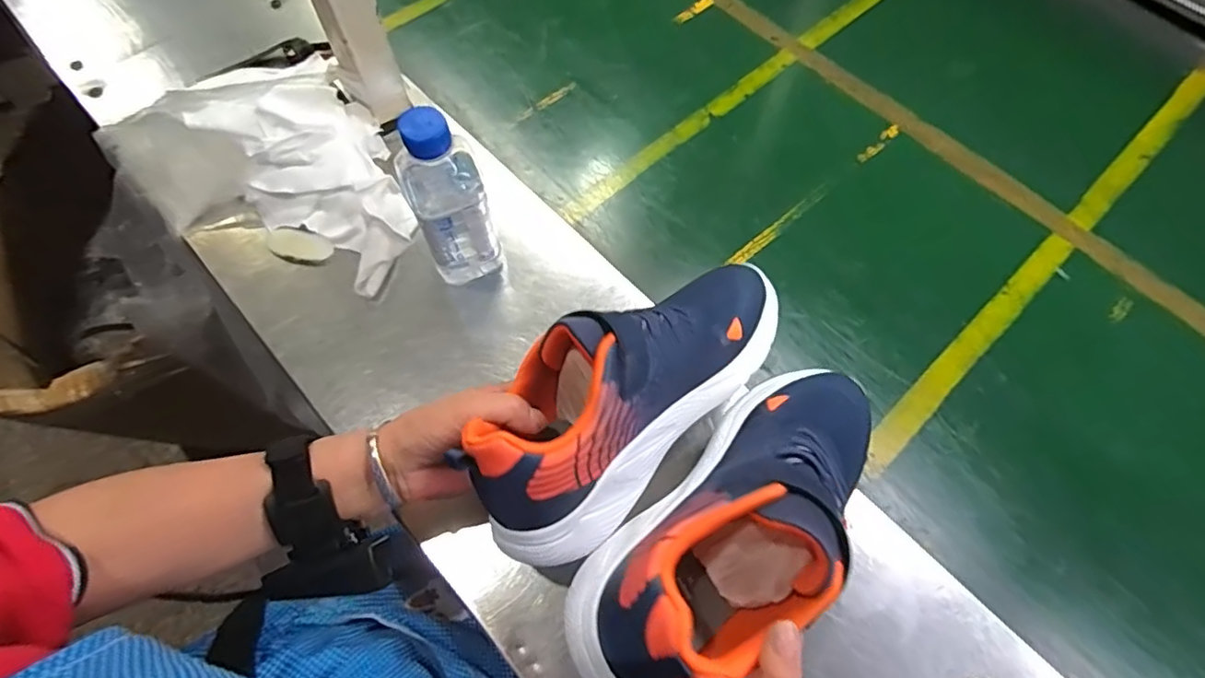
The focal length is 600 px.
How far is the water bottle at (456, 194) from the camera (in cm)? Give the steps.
Edges: (407, 109), (483, 277)
Physical span across the line of sight ≈ 14.6 cm
Apparent span = √((483 − 407)² + (277 − 109)²) = 184 px
Distance from the camera = focal length × physical span ÷ apparent span = 600 × 14.6 ÷ 184 = 47.6 cm
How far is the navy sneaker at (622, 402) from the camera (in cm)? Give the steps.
Edges: (754, 265), (501, 550)
Physical span across the line of sight ≈ 24.7 cm
Apparent span = √((754 − 501)² + (550 − 265)²) = 381 px
Distance from the camera = focal length × physical span ÷ apparent span = 600 × 24.7 ÷ 381 = 38.9 cm
